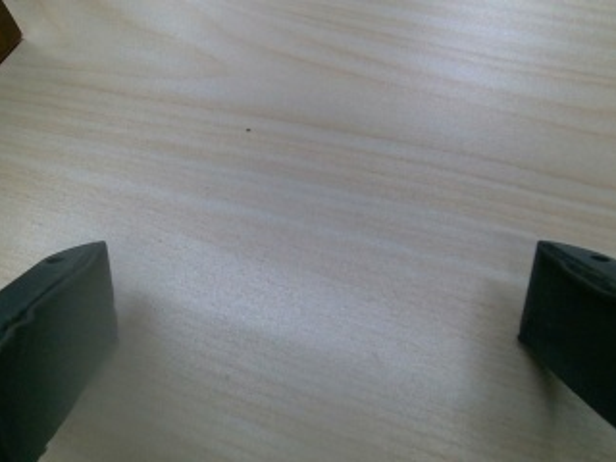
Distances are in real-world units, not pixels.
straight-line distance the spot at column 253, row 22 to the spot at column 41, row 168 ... 84 millimeters.
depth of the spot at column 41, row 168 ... 114 millimeters.
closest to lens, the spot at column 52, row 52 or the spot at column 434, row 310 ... The spot at column 434, row 310.
